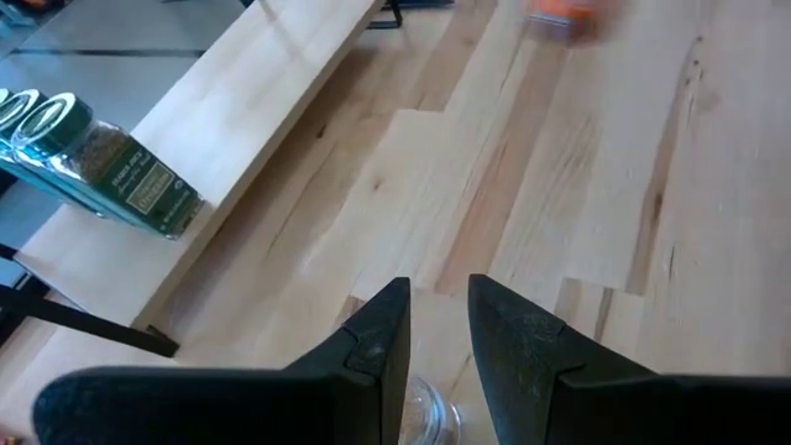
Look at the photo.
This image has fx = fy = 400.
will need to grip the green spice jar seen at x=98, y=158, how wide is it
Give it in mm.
Approximately 47 millimeters.
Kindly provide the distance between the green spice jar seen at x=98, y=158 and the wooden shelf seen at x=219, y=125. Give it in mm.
Around 140 millimeters.
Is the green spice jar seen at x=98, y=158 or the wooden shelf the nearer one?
The green spice jar is nearer.
